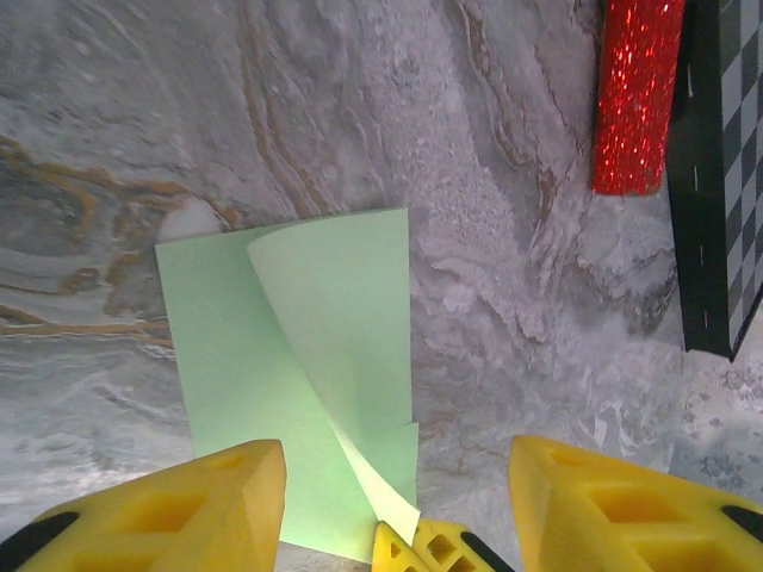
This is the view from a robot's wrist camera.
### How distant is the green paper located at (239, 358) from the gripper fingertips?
8.8 cm

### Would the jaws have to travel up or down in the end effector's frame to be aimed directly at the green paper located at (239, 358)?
down

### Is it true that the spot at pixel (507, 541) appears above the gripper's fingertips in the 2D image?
no

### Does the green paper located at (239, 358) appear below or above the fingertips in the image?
above

